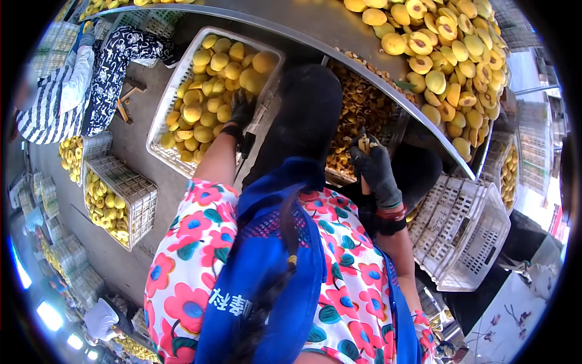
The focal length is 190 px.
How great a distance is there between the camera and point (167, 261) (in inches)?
5.75

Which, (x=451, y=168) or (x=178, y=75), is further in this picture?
(x=451, y=168)

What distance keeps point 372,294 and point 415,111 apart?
1.350 ft

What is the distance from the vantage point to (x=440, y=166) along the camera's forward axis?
1.269 ft

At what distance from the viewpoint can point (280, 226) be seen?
0.23 metres

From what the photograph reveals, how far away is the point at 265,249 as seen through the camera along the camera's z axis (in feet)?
0.64

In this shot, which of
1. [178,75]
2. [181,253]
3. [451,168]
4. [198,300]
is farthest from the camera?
[451,168]

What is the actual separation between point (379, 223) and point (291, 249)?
233 mm

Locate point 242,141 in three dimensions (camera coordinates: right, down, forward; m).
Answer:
(-0.123, -0.097, 0.466)

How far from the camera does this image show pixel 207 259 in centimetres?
15.2

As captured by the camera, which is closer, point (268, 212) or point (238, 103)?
point (268, 212)

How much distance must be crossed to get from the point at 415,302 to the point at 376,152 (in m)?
0.29

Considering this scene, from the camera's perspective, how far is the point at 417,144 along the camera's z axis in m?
0.86

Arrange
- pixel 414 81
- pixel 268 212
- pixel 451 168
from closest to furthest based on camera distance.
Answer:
pixel 268 212, pixel 414 81, pixel 451 168

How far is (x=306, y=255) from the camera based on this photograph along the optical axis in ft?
0.69

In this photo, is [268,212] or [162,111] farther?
[162,111]

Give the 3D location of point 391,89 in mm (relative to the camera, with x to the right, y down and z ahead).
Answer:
(234, -209, 352)

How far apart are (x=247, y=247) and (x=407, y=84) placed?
525mm

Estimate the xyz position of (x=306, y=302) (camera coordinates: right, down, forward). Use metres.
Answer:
(0.015, 0.119, 0.152)

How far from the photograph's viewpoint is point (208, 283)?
135mm

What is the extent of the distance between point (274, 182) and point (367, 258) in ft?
0.78

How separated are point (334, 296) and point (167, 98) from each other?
0.76m

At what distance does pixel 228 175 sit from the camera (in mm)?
383
